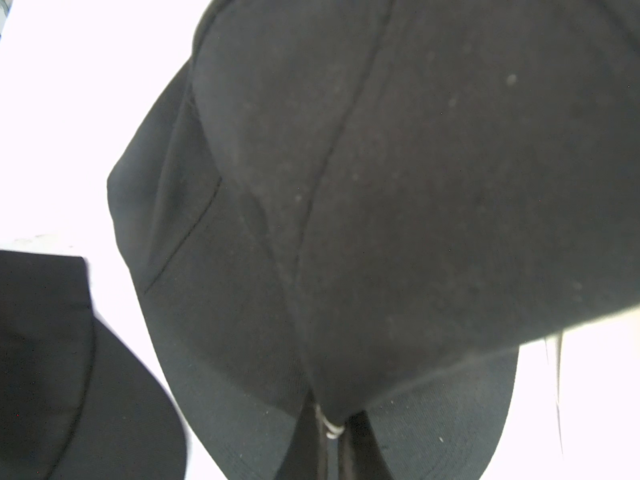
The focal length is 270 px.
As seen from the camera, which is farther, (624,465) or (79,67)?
(79,67)

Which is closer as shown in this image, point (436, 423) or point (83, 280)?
point (436, 423)

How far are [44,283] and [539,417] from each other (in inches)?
12.85

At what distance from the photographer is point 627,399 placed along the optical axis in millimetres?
142

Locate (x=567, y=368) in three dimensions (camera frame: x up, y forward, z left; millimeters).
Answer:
(-74, 157, -153)

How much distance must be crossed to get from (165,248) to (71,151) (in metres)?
0.17

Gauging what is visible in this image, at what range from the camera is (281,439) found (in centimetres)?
11.7

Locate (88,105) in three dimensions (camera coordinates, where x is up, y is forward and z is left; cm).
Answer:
(10.5, 23.3, 19.1)

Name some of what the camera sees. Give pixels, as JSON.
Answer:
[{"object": "blurred black caps", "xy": [412, 187]}]

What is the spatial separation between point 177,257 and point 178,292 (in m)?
0.02

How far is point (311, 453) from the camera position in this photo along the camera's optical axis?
0.206 feet

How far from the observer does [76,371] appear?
0.605 feet

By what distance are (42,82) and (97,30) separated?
0.06m

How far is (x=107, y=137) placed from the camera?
228 millimetres

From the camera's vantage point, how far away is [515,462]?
6.62 inches

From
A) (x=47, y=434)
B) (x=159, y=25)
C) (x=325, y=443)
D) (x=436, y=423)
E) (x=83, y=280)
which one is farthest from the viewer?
(x=159, y=25)

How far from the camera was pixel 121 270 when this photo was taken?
21.4 cm

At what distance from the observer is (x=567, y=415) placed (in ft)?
0.52
